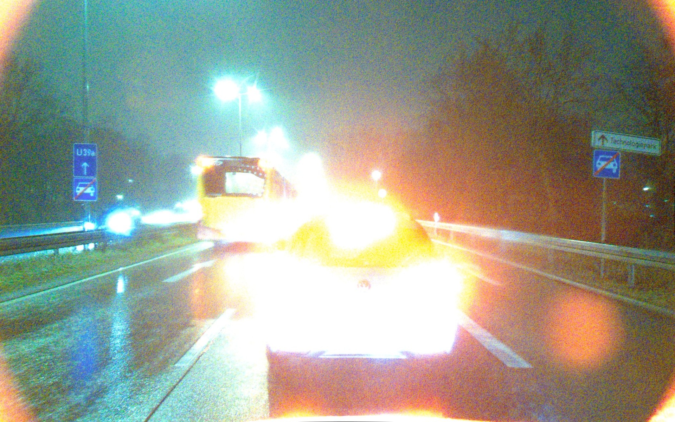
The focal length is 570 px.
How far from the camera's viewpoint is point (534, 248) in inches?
754

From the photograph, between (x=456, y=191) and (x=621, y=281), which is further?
(x=456, y=191)

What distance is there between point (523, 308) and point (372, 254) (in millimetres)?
5058

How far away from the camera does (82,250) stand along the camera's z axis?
1538 centimetres

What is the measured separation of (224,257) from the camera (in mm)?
18558

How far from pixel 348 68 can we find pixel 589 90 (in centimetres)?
2249

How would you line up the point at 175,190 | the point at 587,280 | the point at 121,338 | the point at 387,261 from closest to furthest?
the point at 387,261
the point at 121,338
the point at 587,280
the point at 175,190

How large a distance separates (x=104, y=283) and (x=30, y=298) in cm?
194

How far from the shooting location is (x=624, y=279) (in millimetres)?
12495

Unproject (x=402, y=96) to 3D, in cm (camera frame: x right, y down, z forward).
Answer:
(49, -87, 464)

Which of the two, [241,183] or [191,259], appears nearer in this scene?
[191,259]

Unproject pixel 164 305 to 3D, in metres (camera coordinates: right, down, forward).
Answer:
(-2.72, 1.43, 8.66)

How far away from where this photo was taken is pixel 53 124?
15.5 meters

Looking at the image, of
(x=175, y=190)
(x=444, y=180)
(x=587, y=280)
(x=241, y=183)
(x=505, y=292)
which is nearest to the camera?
(x=505, y=292)

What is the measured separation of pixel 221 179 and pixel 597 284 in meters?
11.8

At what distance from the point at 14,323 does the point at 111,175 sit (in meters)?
9.02

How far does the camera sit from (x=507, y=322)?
7791 mm

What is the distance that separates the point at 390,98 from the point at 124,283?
26.8 feet

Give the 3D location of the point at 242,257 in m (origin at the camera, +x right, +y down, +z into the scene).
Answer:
(-3.05, 1.44, 17.14)

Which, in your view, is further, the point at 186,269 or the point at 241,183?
the point at 241,183

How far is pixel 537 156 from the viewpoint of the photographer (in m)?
25.2

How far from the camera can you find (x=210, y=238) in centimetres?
1853

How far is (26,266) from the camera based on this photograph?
1197cm
